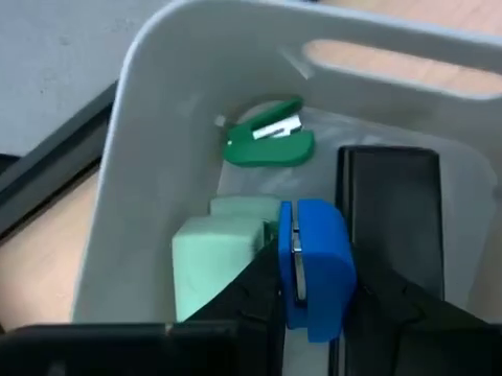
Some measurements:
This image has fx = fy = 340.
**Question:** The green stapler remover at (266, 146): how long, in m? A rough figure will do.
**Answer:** It comes to about 0.03 m.

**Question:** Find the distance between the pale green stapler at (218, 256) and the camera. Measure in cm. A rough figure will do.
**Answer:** 11 cm from the camera.

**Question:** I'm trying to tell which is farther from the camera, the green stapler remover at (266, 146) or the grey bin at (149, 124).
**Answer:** The green stapler remover, I'd say.

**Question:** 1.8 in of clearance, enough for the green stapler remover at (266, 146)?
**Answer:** yes

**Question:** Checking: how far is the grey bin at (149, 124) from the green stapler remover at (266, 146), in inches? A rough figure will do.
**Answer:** approx 2 in

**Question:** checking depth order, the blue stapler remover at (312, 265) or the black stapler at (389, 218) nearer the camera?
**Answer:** The blue stapler remover.

